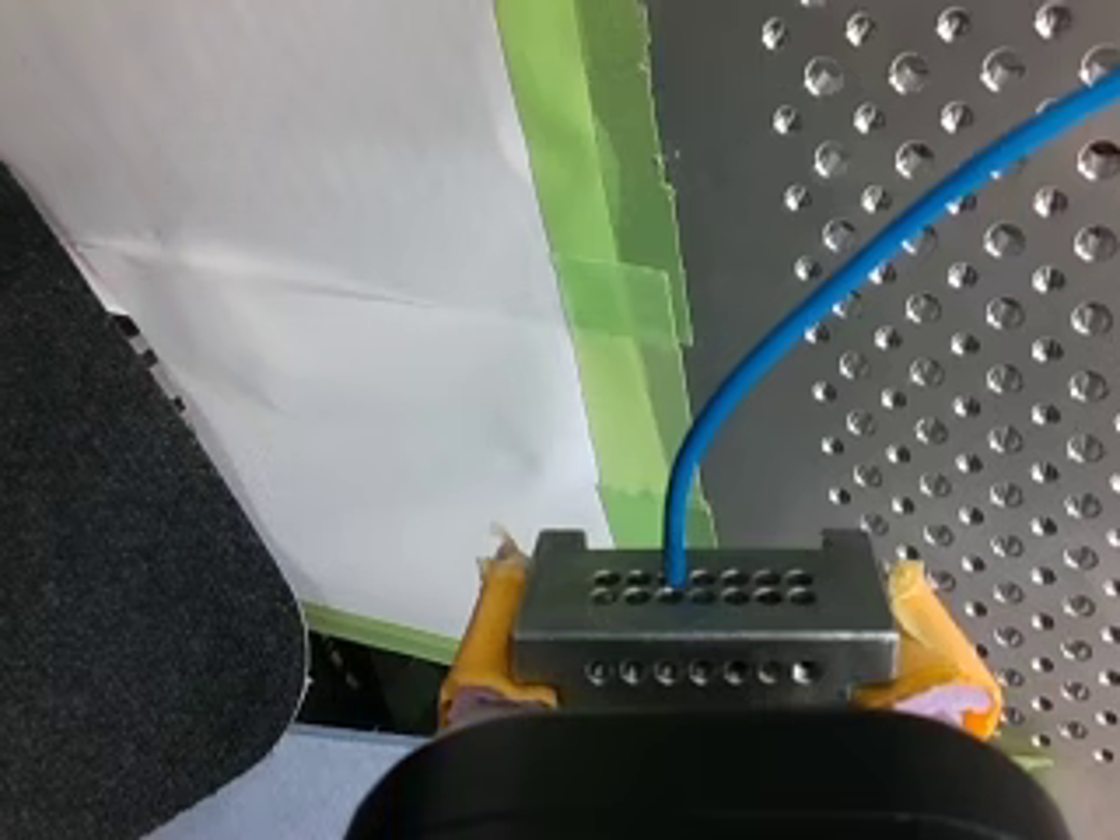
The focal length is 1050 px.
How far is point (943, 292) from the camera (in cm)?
26.4
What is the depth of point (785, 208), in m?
0.268
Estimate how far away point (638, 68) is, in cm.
26.0
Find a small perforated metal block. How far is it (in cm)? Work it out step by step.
Pixel: (775, 635)
Edge pixels: (519, 619), (890, 619)
Size in pixels = 890 − 519 = 371 px
Physical size ≈ 4.0 cm
Distance from the camera = focal length × physical size ÷ size in pixels = 1050 × 4.0 ÷ 371 = 11.3 cm
